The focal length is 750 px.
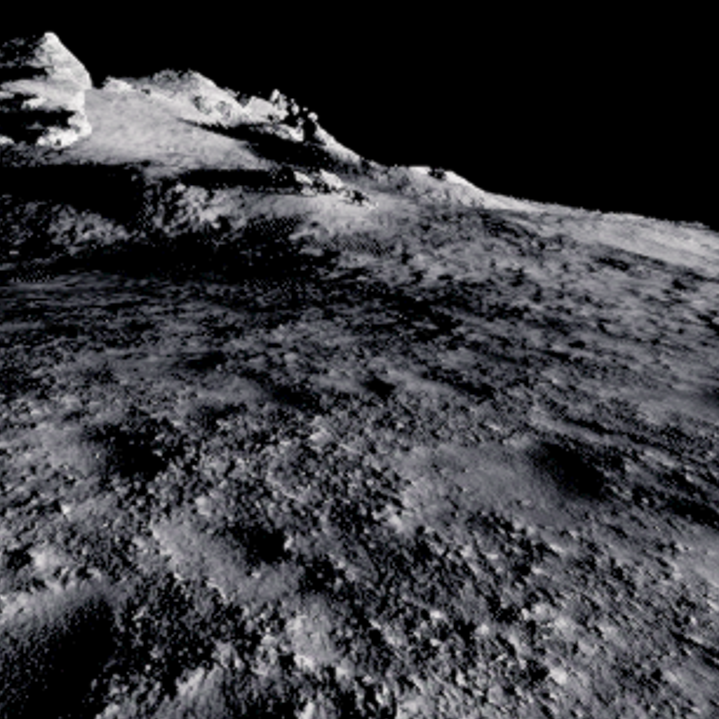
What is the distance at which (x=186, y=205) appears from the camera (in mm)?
34182

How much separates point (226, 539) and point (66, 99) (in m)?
72.2

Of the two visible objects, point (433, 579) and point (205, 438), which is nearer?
point (433, 579)

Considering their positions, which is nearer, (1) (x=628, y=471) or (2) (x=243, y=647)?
(2) (x=243, y=647)

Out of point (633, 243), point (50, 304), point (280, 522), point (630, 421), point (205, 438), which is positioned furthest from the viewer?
point (633, 243)

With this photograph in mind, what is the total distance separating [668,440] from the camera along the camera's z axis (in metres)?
6.97

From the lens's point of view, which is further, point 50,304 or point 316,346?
point 50,304

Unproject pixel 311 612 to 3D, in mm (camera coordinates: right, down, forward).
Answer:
(-220, 1021, 3389)

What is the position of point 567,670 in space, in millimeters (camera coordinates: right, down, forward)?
(786, 1159, 3231)

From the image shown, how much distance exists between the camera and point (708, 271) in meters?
35.9

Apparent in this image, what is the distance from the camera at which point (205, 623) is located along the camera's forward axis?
3184mm

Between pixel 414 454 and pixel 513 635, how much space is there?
2.33m

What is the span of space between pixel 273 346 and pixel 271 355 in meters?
0.70

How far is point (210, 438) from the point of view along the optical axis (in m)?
5.54

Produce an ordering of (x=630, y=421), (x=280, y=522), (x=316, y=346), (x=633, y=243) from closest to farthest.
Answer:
(x=280, y=522) < (x=630, y=421) < (x=316, y=346) < (x=633, y=243)

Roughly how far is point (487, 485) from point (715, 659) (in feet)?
6.30

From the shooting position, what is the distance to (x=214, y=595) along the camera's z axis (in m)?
3.41

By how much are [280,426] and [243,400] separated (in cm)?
78

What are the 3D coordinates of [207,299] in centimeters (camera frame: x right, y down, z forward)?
(-298, -123, 1441)

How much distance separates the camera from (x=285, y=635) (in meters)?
3.19

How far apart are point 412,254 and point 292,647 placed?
85.3 feet

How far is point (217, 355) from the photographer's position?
857 cm

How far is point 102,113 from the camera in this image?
67467mm
